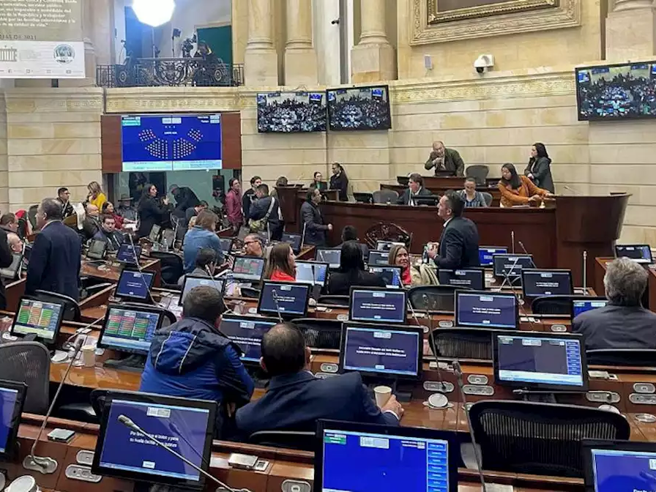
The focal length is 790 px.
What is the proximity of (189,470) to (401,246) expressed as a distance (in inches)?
199

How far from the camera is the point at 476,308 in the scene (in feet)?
17.1

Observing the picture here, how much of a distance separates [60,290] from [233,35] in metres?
11.8

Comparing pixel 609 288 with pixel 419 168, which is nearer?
pixel 609 288

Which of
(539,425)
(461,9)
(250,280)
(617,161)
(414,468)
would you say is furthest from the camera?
(461,9)

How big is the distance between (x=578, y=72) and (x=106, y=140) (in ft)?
28.4

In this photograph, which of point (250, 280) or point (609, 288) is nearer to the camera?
point (609, 288)

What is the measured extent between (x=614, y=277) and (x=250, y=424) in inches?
91.7

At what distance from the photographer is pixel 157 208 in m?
13.6

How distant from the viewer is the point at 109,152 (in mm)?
15296

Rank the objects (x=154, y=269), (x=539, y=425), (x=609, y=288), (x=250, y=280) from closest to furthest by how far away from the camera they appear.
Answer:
(x=539, y=425) < (x=609, y=288) < (x=250, y=280) < (x=154, y=269)

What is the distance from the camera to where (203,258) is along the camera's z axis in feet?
22.7

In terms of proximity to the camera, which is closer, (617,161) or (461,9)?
(617,161)

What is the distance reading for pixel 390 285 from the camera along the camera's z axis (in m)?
6.95

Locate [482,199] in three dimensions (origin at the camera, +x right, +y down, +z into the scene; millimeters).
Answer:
(2111, -638, 10983)

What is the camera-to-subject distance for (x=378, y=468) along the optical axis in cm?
253

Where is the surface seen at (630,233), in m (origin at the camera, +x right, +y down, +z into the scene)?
(4.76, -0.19, 12.69)

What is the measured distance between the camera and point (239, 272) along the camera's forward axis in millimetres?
7667

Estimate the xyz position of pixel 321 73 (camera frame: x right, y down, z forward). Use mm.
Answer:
(-158, -3856, 17758)

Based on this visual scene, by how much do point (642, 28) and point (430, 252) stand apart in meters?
7.21

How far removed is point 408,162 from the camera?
15.2 metres

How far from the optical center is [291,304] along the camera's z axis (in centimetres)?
563

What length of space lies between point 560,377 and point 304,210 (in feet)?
26.2
